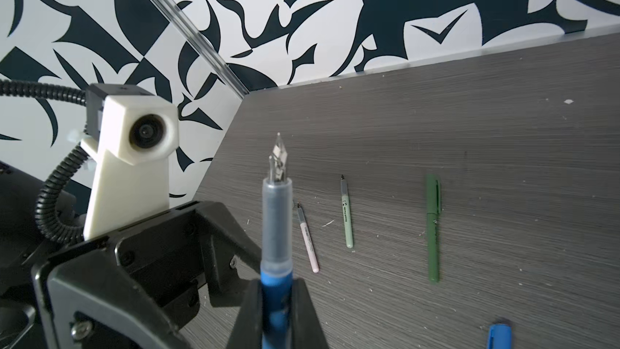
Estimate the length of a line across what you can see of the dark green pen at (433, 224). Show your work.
Actual size ≈ 13.5 cm
Endpoints: (433, 175), (434, 282)
Size in pixels = √((434 - 433)² + (282 - 175)²) = 107 px
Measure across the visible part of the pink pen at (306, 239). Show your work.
Actual size ≈ 12.1 cm
Endpoints: (297, 203), (316, 272)
Size in pixels = √((316 - 297)² + (272 - 203)²) = 72 px
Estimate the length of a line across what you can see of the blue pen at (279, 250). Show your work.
Actual size ≈ 1.0 cm
Endpoints: (262, 250), (291, 250)
Size in pixels = 291 - 262 = 29 px
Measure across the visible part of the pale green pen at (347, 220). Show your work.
Actual size ≈ 11.9 cm
Endpoints: (342, 175), (350, 248)
Size in pixels = √((350 - 342)² + (248 - 175)²) = 73 px
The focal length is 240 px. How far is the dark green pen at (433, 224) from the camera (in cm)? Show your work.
Distance = focal length × actual size / size in pixels = 240 × 13.5 / 107 = 30.3 cm
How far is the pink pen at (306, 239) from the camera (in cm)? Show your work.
Distance = focal length × actual size / size in pixels = 240 × 12.1 / 72 = 40.3 cm
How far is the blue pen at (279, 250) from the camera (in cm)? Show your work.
Distance = focal length × actual size / size in pixels = 240 × 1.0 / 29 = 8.3 cm
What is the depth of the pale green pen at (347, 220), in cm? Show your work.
Distance = focal length × actual size / size in pixels = 240 × 11.9 / 73 = 39.1 cm
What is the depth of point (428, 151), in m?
0.39
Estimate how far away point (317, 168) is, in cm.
49.9
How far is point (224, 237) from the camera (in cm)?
15.2
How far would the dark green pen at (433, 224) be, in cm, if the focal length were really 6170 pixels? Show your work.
Distance = focal length × actual size / size in pixels = 6170 × 13.5 / 107 = 778.5 cm
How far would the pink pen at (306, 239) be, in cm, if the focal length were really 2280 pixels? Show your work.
Distance = focal length × actual size / size in pixels = 2280 × 12.1 / 72 = 383.2 cm
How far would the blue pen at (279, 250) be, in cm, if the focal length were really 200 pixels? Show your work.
Distance = focal length × actual size / size in pixels = 200 × 1.0 / 29 = 6.9 cm
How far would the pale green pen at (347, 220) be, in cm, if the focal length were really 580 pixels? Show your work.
Distance = focal length × actual size / size in pixels = 580 × 11.9 / 73 = 94.5 cm
